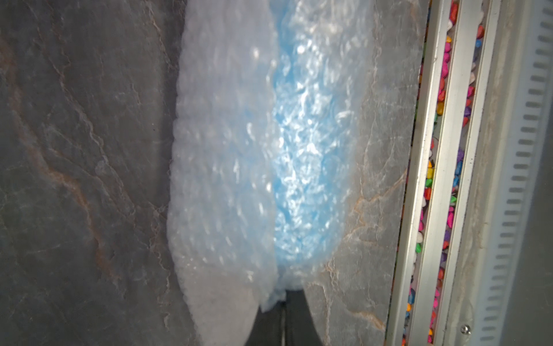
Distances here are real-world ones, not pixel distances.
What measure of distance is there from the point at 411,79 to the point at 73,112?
0.253m

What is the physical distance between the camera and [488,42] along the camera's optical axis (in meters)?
0.169

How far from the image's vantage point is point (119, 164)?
0.138 m

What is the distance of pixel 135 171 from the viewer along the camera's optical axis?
0.140 metres

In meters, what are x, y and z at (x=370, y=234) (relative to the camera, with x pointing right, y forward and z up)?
(0.082, 0.172, -0.053)

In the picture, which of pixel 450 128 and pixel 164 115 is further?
pixel 450 128

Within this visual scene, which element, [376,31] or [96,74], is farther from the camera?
[376,31]

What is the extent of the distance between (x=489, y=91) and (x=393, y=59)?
0.333 ft

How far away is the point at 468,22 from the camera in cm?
16.5

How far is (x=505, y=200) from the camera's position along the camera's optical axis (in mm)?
189

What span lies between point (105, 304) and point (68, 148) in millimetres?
112

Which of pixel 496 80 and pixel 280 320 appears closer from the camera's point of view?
pixel 280 320

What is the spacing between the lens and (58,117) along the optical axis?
13.0cm

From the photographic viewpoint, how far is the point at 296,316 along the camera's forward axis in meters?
0.065

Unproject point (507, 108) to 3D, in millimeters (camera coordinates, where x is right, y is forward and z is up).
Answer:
(211, 177, 54)

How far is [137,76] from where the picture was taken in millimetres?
133

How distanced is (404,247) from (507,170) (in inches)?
4.75
